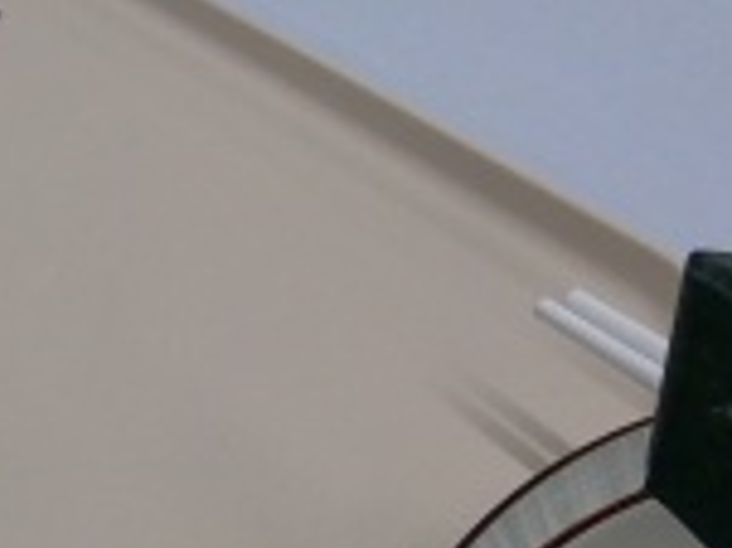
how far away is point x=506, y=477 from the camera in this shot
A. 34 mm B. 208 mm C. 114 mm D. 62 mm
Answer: B. 208 mm
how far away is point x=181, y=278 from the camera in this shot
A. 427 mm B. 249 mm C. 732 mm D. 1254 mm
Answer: B. 249 mm
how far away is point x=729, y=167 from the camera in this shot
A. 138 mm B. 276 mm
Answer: B. 276 mm
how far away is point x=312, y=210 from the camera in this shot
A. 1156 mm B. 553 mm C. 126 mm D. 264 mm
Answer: D. 264 mm
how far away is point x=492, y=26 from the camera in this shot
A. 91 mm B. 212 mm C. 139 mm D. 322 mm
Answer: D. 322 mm
